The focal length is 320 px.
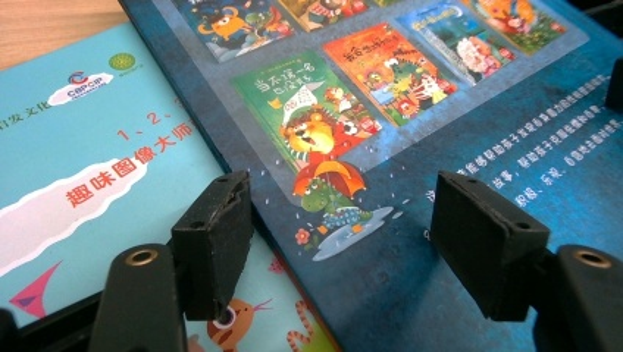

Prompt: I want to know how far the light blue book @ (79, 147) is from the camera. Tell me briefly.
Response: It's about 11.2 cm away.

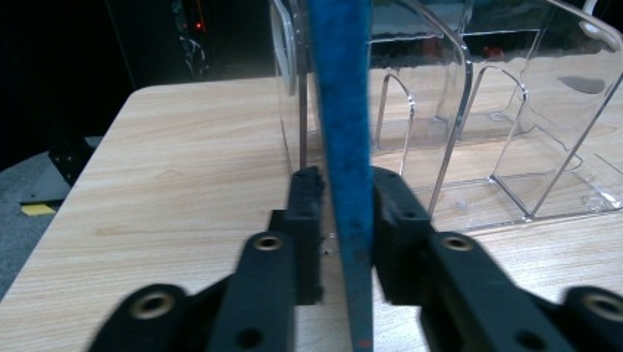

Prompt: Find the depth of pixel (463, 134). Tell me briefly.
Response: It's 30.8 cm away.

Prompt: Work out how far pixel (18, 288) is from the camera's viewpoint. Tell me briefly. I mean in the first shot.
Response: Looks like 8.9 cm.

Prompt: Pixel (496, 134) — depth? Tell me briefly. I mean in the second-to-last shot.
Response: Estimated at 12.2 cm.

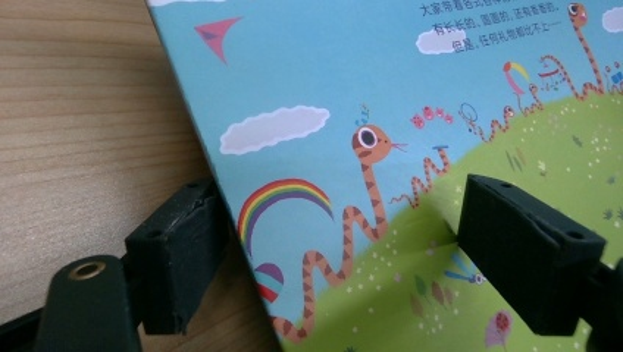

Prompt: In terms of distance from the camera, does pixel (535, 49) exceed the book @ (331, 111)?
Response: yes

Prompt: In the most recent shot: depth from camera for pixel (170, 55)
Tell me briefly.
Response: Maybe 8.2 cm.

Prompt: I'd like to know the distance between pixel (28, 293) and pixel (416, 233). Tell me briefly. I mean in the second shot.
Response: About 23.4 cm, straight-line.

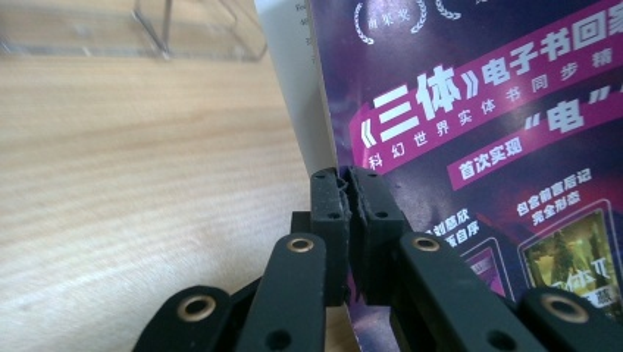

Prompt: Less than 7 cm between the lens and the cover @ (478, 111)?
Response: no

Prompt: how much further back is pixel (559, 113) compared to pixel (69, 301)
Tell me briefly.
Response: Just about 2.7 cm.

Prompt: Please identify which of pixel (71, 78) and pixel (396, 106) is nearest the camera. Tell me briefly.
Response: Pixel (396, 106) is in front.

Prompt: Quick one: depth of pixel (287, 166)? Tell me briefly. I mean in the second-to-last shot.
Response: Its depth is about 8.5 cm.

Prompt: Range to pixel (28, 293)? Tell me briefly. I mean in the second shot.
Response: Around 19.1 cm.

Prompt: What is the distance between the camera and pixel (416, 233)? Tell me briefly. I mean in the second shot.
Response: 7.5 cm from the camera.

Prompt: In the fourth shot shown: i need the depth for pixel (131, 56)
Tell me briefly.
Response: Depth: 19.9 cm.

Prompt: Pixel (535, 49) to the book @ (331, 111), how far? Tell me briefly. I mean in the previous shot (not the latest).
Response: I'd say 10.6 cm.

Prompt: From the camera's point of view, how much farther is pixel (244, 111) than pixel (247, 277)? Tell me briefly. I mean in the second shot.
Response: 28.9 cm, approximately.

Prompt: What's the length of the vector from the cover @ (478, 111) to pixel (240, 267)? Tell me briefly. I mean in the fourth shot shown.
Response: My estimate is 11.4 cm.

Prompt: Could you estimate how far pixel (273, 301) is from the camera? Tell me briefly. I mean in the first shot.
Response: Around 9.7 cm.

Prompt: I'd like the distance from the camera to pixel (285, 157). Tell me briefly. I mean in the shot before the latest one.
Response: About 8.5 cm from the camera.

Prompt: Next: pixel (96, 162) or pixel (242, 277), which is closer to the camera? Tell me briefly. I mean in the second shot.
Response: Pixel (242, 277).

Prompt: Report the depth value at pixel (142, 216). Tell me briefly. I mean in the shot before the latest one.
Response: 10.2 cm from the camera.

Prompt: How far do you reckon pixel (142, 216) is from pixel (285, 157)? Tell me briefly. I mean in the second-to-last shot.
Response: About 5.3 cm, straight-line.

